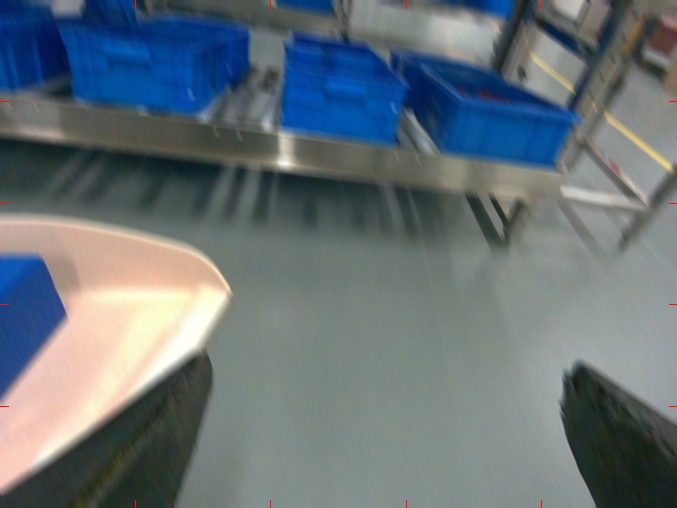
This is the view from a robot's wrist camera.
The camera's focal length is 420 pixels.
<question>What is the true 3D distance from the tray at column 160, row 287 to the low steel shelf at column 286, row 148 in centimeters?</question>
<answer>90.3</answer>
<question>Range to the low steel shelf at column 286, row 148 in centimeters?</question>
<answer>112.1</answer>
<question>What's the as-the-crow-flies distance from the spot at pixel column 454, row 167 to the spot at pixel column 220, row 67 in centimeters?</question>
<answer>82.2</answer>
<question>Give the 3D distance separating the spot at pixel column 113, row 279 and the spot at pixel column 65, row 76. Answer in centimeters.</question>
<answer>126.0</answer>
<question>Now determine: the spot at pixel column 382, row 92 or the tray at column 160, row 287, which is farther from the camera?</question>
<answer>spot at pixel column 382, row 92</answer>
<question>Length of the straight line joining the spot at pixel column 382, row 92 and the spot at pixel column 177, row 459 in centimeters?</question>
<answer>115.3</answer>
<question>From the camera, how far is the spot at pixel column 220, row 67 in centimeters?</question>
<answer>137.6</answer>
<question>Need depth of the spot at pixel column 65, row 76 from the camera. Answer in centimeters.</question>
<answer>120.5</answer>
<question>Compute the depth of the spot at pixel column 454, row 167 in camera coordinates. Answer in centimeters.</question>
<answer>119.4</answer>
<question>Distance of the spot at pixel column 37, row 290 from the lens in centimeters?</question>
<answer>23.1</answer>
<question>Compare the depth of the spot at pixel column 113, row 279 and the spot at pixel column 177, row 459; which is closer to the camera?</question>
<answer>spot at pixel column 177, row 459</answer>
